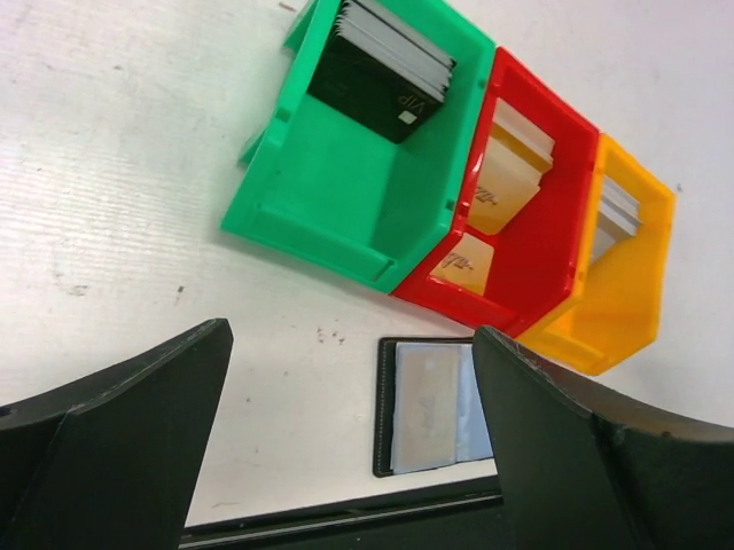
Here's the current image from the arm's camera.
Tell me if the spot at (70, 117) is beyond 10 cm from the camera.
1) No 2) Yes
2
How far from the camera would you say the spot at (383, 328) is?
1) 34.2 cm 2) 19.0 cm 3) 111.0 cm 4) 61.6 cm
1
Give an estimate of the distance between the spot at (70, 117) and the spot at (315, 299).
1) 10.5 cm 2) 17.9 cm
2
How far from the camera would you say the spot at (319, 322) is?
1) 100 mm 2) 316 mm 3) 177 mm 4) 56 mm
2
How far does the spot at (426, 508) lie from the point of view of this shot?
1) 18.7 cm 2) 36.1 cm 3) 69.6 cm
2
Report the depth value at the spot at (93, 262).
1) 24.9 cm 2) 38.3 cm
1
